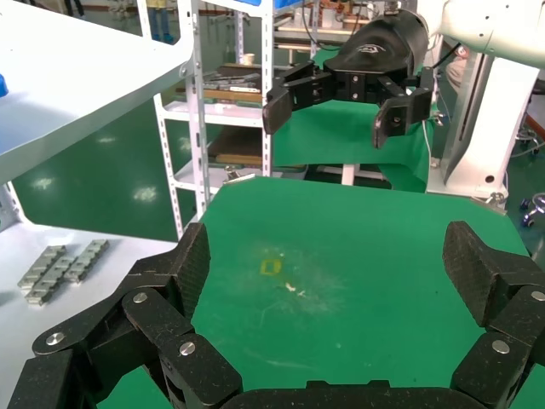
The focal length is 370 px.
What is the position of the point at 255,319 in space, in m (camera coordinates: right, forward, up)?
(-0.024, 0.523, -0.161)

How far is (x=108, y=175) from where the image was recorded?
8.916ft

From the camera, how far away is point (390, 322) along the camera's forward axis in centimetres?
51.7

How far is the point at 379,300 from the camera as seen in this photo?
1.811ft

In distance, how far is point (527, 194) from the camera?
8.568 feet

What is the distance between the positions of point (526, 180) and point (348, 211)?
2.777 m

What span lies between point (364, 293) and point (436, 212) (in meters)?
0.302

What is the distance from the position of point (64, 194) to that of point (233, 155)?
135.1 cm

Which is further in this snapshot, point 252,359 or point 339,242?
point 339,242

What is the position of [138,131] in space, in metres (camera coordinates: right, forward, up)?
(-1.175, 3.362, 0.642)

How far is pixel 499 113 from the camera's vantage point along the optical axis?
6.168 feet

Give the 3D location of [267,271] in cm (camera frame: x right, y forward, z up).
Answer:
(-0.7, 60.6, -10.9)

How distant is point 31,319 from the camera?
69.6cm

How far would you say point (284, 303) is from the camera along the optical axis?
54.7 cm

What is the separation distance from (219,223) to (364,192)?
32.8cm

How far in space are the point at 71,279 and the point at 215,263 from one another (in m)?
0.350

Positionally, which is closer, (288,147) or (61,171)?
(288,147)

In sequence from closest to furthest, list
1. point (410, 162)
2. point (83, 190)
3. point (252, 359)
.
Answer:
point (252, 359) < point (410, 162) < point (83, 190)

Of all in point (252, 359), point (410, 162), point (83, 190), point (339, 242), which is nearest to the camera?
point (252, 359)

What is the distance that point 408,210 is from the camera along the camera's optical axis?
0.762m

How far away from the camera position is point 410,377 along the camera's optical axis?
44.4 cm

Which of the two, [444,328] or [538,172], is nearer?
[444,328]

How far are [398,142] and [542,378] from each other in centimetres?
109.4
